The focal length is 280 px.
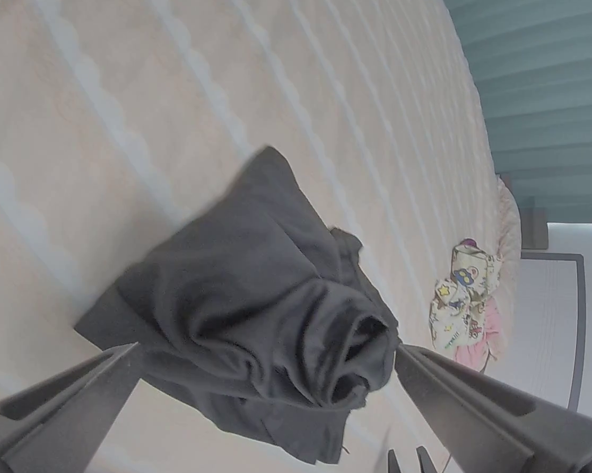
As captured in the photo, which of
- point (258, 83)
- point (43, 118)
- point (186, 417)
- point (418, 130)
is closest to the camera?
point (43, 118)

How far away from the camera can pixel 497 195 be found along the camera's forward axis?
1104 mm

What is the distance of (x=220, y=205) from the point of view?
183 millimetres

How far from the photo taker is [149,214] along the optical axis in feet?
0.51

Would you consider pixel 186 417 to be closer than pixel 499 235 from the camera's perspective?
Yes

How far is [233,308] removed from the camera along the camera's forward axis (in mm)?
159

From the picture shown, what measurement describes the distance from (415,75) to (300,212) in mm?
446

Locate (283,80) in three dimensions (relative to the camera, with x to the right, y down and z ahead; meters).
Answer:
(-0.009, -0.143, 0.230)

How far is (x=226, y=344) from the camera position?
0.501 feet

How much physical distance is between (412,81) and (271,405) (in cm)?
53.7

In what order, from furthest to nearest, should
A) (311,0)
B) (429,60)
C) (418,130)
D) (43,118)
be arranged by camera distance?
(429,60) > (418,130) > (311,0) > (43,118)

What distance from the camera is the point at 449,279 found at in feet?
1.89

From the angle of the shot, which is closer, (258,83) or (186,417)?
(186,417)

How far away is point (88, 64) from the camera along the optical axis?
0.12 metres

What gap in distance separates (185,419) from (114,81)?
240mm

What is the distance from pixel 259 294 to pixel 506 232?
127.8 cm

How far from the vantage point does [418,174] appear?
43.8 cm

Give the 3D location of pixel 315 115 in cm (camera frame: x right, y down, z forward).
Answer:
(2.1, -12.0, 26.0)

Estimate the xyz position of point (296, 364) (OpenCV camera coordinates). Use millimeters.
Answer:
(2, 89, 183)

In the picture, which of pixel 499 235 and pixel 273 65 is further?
pixel 499 235

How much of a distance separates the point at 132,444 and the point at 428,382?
0.20m

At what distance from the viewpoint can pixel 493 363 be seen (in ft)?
3.37

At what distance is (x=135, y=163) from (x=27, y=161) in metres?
0.06
